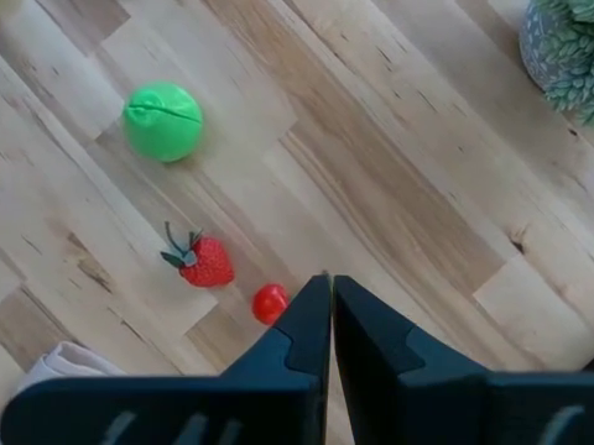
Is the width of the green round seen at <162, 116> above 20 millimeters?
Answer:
yep
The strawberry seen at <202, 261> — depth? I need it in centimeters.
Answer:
I'd estimate 25.5 centimeters.
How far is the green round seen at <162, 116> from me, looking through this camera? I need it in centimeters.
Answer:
The camera is 22.8 centimeters from the green round seen at <162, 116>.
